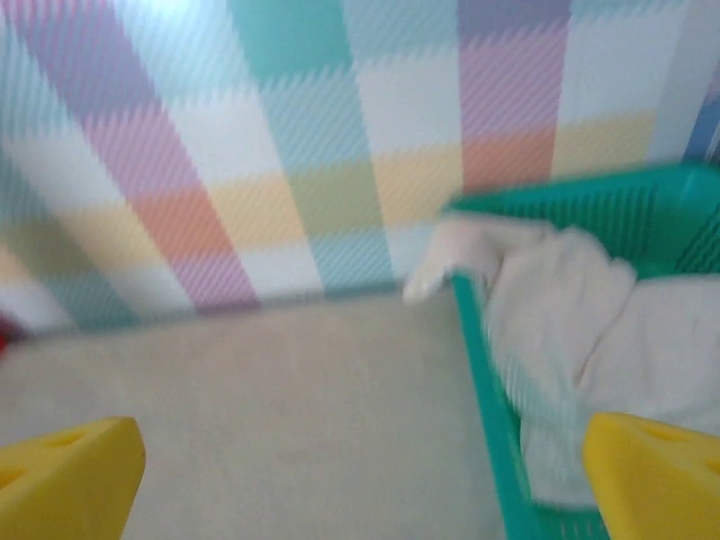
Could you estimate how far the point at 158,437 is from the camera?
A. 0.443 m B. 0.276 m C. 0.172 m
A. 0.443 m

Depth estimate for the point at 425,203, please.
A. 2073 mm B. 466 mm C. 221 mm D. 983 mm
B. 466 mm

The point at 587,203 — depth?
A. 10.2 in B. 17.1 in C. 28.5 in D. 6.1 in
B. 17.1 in

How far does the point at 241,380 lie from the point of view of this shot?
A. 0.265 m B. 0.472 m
B. 0.472 m

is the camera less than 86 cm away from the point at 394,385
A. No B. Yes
B. Yes

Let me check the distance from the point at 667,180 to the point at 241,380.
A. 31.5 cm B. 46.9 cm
B. 46.9 cm

